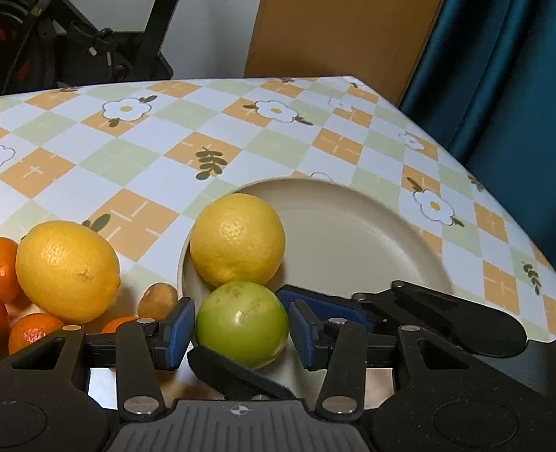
> How far back from the lens is the spot at pixel (177, 60)?
~1098 mm.
> between the spot at pixel (237, 21) and the spot at pixel (189, 186) which is further from camera
The spot at pixel (237, 21).
> If I'm looking through this camera, how far away is the spot at pixel (477, 182)?
~443 mm.
> How far is the spot at pixel (247, 153) from where the picture was taken?
~320 mm.
